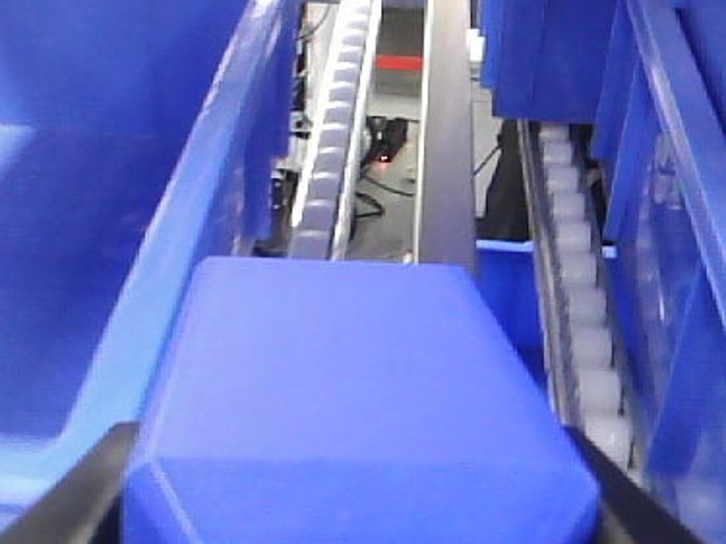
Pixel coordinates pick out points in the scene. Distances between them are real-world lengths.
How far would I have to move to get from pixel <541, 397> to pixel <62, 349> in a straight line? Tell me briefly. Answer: distance from pixel <541, 397> to pixel <62, 349> is roughly 44.7 centimeters
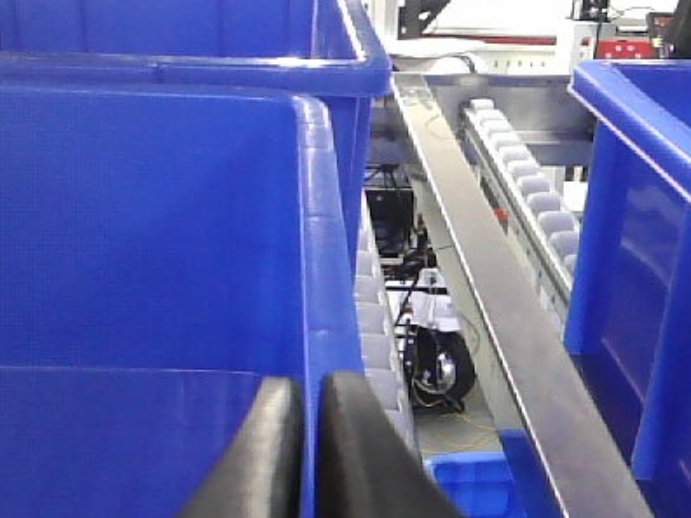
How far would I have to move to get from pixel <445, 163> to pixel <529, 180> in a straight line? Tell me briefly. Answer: distance from pixel <445, 163> to pixel <529, 180> is roughly 8.9 centimeters
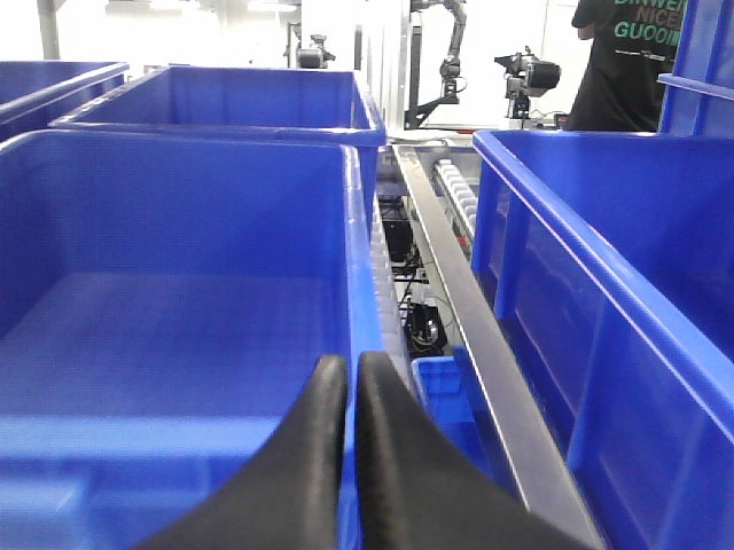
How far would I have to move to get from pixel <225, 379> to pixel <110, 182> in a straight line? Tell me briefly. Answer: distance from pixel <225, 379> to pixel <110, 182> is roughly 25.1 centimeters
